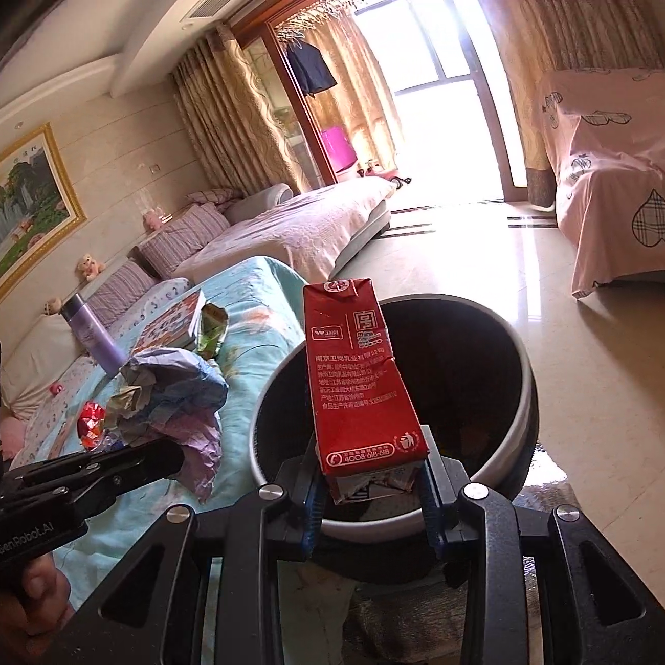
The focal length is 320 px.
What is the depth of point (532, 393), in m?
0.160
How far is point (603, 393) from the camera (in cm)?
61.9
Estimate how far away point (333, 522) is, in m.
0.139
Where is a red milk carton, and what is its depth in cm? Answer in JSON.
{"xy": [372, 448], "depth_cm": 9.0}
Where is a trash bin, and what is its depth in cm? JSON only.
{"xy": [463, 363], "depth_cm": 27.1}
